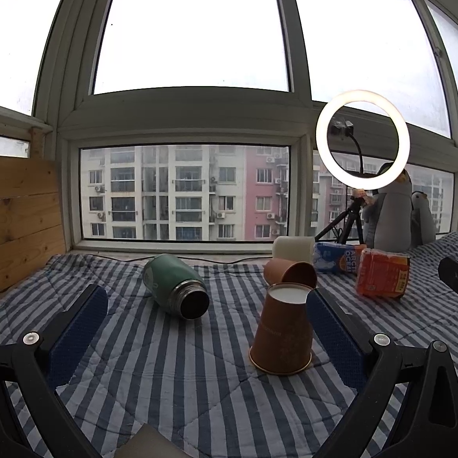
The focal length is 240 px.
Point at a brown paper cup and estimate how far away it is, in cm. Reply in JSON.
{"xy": [283, 334], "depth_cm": 20.7}
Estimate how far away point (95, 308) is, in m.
0.093
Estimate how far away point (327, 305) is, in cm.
8.8
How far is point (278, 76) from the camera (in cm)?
61.4
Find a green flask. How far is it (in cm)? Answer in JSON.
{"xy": [175, 285], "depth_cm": 32.0}
